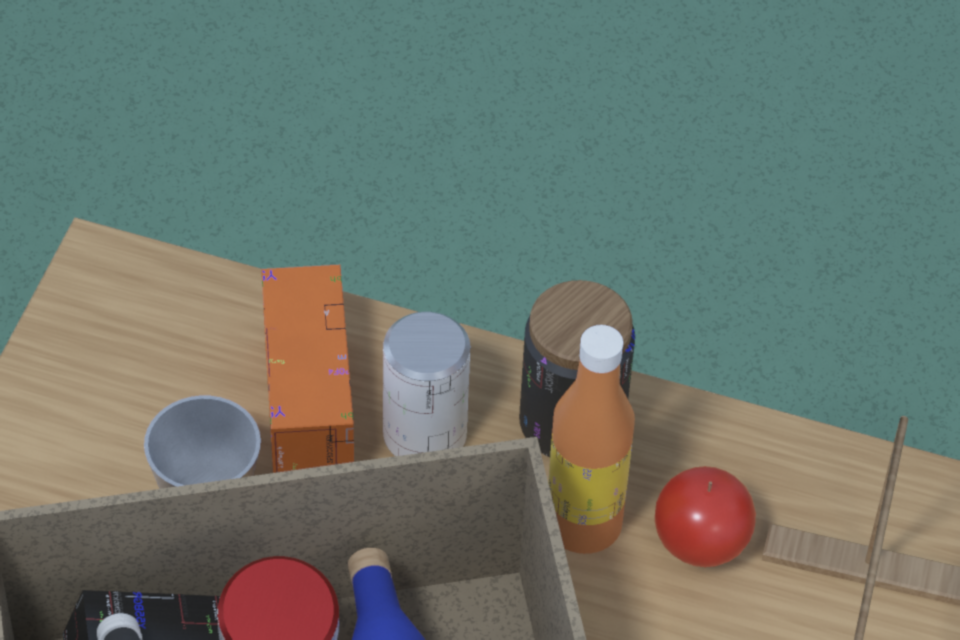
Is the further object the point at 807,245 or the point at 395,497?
the point at 807,245

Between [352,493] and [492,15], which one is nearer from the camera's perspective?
[352,493]

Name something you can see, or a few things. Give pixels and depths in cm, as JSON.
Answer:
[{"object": "can", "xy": [425, 384], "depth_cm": 217.9}, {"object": "bottle", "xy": [592, 447], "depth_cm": 211.4}]

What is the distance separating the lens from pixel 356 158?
353.7cm

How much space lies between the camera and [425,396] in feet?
7.19

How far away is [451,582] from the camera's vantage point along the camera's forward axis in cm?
220.3

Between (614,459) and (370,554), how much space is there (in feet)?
0.63

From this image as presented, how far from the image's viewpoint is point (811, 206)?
351.0cm

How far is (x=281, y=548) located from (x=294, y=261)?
133.8 centimetres

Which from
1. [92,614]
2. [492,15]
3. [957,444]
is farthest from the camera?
[492,15]

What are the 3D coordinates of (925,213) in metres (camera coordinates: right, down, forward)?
(0.541, -0.129, 3.509)

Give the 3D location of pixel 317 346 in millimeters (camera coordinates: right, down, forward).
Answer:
(-125, 20, 2229)

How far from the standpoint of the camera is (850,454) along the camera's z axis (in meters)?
2.29

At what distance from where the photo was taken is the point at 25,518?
2.03 m

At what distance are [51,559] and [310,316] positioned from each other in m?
0.30

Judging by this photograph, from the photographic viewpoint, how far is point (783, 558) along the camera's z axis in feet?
7.27

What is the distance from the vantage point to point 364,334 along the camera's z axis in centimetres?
234.9

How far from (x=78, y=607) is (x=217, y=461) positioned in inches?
8.67
